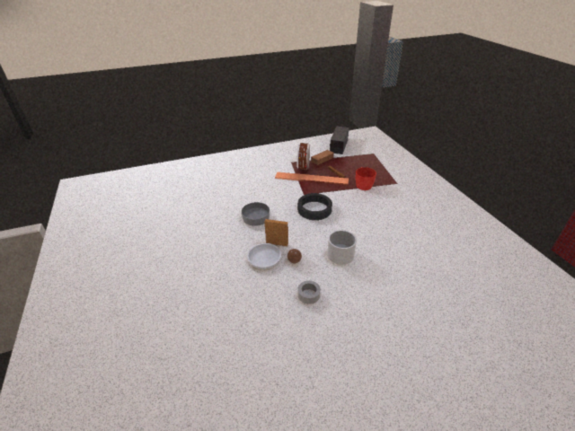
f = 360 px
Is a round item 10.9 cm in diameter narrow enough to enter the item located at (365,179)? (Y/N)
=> N.
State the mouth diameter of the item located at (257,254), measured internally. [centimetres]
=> 7.4 cm.
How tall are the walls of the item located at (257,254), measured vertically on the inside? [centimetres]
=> 1.0 cm.
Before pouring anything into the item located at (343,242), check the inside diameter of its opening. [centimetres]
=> 5.9 cm.
